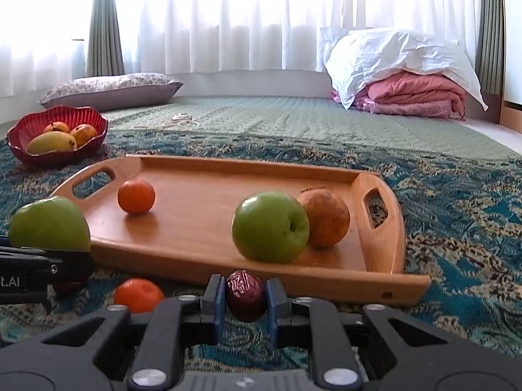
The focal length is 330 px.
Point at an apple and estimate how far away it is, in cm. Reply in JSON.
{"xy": [271, 222], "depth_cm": 23.1}
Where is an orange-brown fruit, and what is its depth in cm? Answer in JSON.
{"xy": [329, 216], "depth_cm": 26.3}
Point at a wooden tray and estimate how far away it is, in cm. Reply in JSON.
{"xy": [183, 240], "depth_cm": 29.4}
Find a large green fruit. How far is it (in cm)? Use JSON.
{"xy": [53, 222], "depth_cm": 17.3}
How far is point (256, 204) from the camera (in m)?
0.240
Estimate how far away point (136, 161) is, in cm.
47.6
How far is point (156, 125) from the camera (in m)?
0.927
